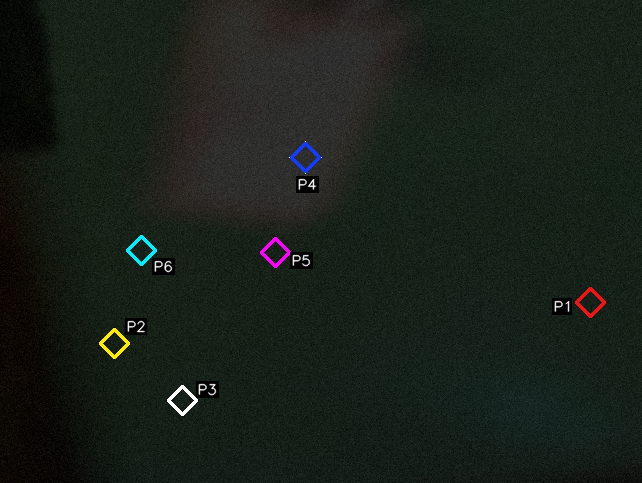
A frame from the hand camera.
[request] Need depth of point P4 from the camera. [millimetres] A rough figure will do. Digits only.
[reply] 244
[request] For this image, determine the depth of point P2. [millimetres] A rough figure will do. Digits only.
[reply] 298
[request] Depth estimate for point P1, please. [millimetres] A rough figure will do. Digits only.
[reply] 314
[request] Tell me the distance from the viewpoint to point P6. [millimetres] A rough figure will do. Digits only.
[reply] 266
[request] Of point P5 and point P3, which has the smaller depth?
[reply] point P5
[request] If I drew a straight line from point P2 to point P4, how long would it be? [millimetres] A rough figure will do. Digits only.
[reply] 98
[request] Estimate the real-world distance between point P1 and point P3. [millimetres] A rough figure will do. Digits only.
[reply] 147
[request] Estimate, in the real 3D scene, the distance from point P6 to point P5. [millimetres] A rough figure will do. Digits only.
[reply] 38
